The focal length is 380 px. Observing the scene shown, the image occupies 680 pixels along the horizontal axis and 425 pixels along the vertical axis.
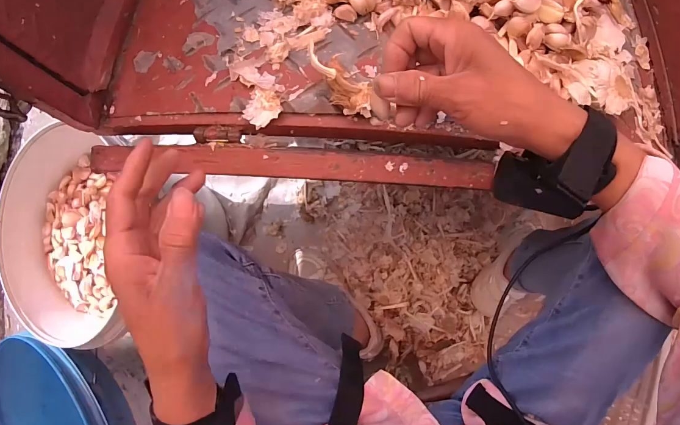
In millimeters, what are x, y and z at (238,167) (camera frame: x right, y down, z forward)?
(-85, -38, 307)

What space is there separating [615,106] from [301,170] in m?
0.310

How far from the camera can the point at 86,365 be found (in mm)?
426

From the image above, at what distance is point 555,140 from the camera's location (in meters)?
0.187

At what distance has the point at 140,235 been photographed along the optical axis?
20.1cm

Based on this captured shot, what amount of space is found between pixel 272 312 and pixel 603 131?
33.5 centimetres

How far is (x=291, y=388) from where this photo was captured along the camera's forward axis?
1.132 feet

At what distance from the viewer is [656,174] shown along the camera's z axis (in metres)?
0.167

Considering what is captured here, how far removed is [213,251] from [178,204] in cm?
18.0

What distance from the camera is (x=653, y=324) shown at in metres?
0.222

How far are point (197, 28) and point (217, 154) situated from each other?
146mm

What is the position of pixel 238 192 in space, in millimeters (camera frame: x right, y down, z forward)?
(-213, -42, 770)

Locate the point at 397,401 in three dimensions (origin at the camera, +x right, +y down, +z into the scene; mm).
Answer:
(63, 211, 379)

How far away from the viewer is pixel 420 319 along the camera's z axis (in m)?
0.648

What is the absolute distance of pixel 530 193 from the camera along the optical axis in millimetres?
231

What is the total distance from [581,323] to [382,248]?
0.409m

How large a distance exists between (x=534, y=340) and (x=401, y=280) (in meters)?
0.330

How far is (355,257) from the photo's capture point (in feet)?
2.264
